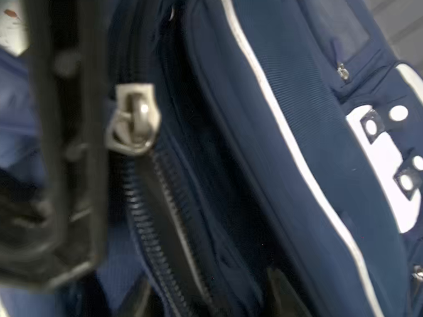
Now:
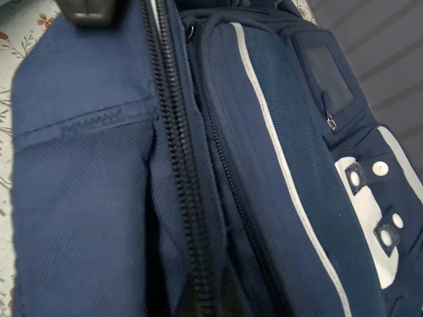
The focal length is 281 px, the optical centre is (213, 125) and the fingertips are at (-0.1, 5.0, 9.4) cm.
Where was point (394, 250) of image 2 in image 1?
[416, 193]
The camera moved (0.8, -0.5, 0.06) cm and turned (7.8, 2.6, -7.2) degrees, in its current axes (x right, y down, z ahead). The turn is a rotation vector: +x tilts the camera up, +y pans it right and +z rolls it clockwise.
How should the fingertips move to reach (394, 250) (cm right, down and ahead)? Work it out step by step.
In image 1: (416, 193)
Lens distortion: small, but non-square pixels can throw off triangulation
Depth ≈ 26.9 cm
Right of the camera ≈ 17.5 cm
Down from the camera ≈ 11.3 cm
Offset = (right, down, depth) − fingertips = (17.5, 11.3, 26.9) − (-0.1, 5.0, 9.4) = (17.6, 6.3, 17.5) cm
Would the fingertips close on that exact spot? no
